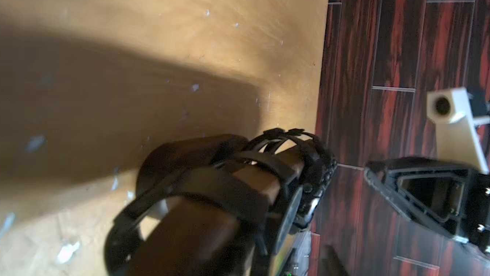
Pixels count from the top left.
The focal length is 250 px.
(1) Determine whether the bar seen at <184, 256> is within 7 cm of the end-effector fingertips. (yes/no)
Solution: Yes.
